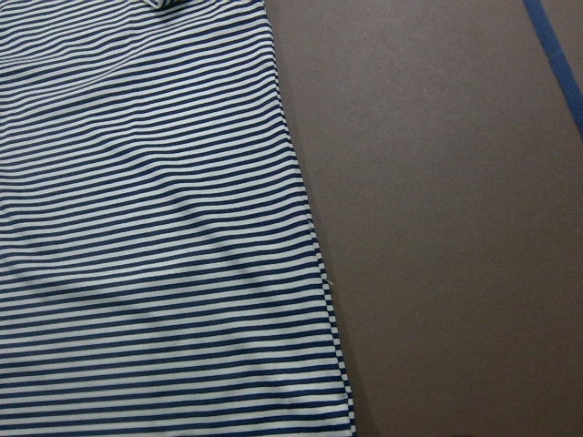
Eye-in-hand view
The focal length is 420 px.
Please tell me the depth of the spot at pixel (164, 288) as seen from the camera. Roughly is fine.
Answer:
approximately 0.27 m
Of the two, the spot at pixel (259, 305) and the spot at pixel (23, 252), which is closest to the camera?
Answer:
the spot at pixel (259, 305)
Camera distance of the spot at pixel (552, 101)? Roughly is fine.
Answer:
approximately 0.25 m
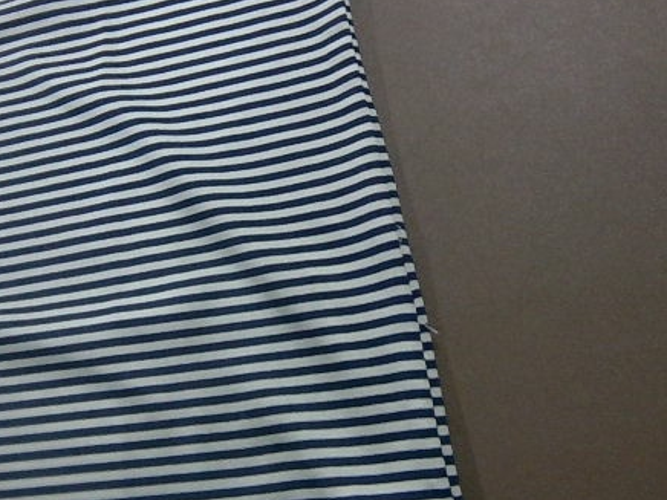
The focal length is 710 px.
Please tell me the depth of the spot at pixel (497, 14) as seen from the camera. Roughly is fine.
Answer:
approximately 0.27 m
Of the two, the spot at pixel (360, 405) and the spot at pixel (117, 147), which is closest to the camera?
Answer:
the spot at pixel (360, 405)
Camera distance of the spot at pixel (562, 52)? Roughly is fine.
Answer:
approximately 0.26 m
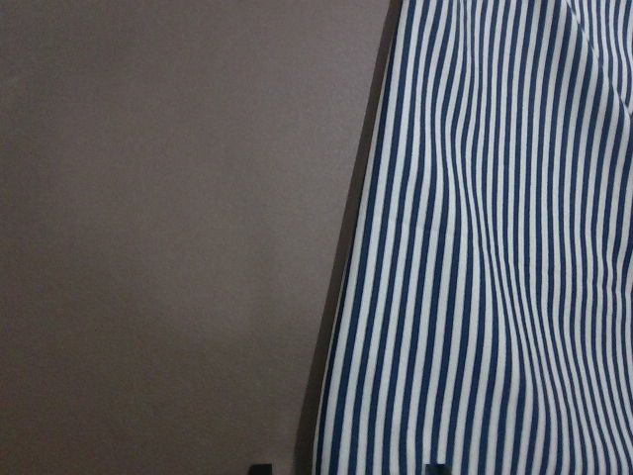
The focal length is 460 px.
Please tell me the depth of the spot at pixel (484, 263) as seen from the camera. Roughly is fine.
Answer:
approximately 0.20 m
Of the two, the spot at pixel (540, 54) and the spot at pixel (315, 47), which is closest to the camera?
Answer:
the spot at pixel (315, 47)
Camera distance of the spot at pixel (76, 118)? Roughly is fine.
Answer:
approximately 0.17 m
